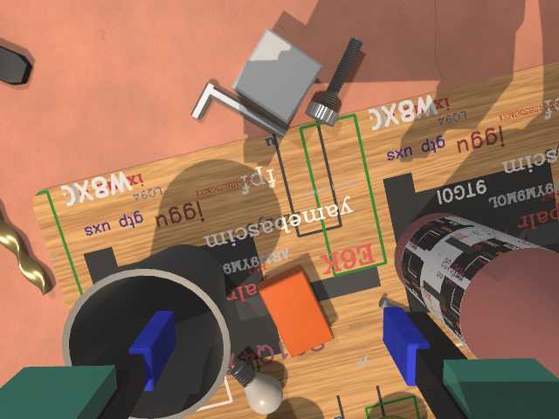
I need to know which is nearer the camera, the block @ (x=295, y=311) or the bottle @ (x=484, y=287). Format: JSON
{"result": "bottle"}

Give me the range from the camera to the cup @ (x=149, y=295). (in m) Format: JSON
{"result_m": 0.269}

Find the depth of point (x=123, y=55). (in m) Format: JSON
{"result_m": 0.252}

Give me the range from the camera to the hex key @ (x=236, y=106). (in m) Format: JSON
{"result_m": 0.252}

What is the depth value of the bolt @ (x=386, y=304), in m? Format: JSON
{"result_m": 0.274}

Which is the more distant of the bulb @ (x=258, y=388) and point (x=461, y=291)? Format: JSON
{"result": "bulb @ (x=258, y=388)"}

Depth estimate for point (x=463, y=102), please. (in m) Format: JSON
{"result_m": 0.263}

